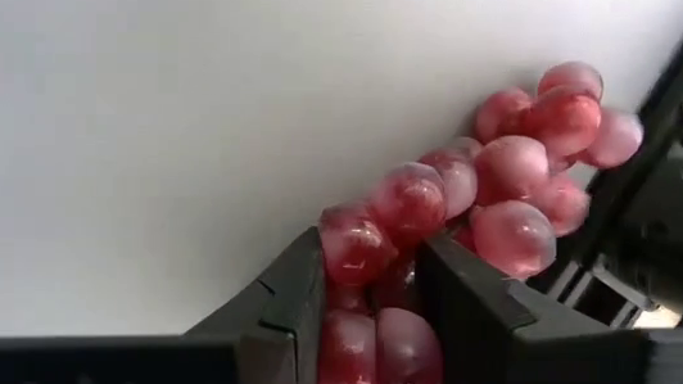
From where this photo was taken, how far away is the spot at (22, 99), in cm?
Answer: approx. 8.5 centimetres
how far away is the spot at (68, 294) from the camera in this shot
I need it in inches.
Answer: approx. 4.1 inches
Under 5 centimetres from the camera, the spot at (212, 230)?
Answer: no
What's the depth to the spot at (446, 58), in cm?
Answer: approx. 11.8 centimetres
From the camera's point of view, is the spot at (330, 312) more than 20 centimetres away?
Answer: no
